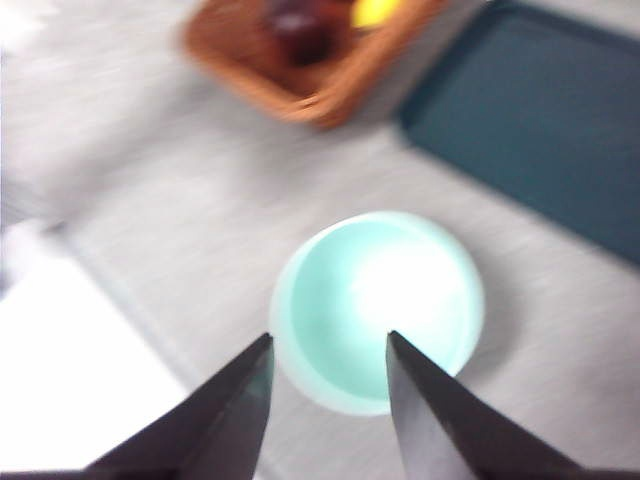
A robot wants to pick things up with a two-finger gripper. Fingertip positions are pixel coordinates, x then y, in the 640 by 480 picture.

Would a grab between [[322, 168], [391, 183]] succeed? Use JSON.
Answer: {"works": false, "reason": "misses"}

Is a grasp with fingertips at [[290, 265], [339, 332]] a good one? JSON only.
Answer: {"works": false, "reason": "slips"}

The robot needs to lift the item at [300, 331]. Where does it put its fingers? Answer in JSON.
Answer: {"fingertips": [[274, 287], [355, 308]]}

